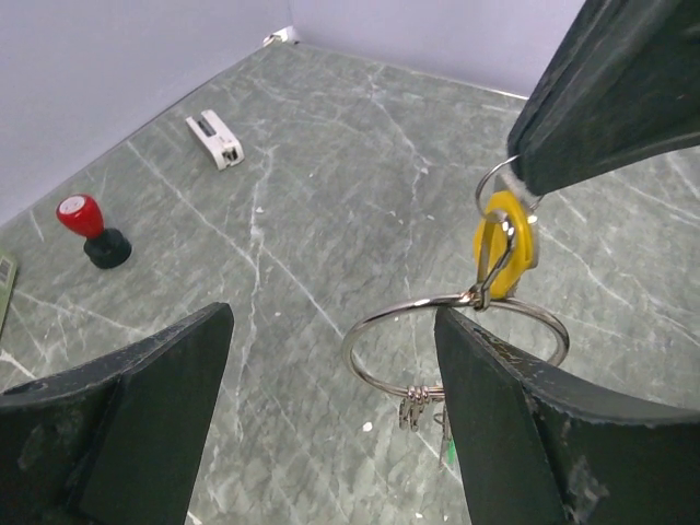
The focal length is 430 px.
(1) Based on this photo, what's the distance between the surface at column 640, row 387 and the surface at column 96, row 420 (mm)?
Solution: About 374 mm.
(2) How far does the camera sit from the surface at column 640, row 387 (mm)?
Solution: About 326 mm.
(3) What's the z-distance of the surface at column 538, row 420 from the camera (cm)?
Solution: About 6.8 cm.
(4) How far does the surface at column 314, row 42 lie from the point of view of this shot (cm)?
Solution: About 77.5 cm.
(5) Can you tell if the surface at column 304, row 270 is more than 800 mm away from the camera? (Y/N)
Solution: N.
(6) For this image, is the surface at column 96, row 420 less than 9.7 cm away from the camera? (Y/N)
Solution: Y.
